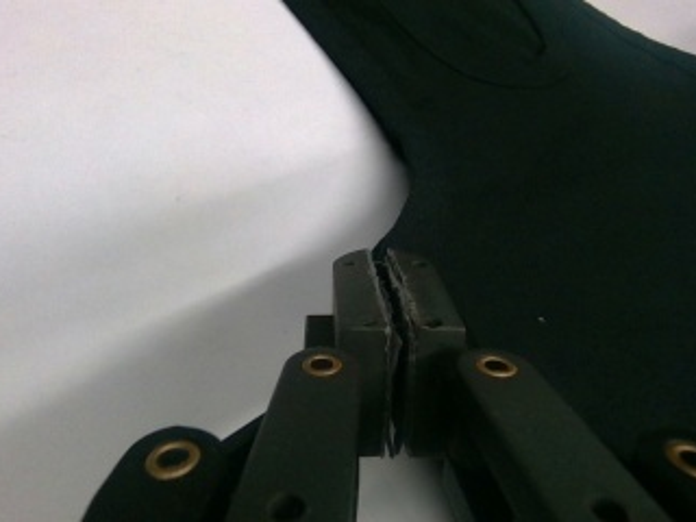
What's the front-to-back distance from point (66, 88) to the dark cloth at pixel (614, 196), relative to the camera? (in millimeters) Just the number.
55
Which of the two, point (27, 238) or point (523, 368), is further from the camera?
point (27, 238)
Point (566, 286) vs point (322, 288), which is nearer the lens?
point (322, 288)
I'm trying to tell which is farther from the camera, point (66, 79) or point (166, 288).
point (66, 79)
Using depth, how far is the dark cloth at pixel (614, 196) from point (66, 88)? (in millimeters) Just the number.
225
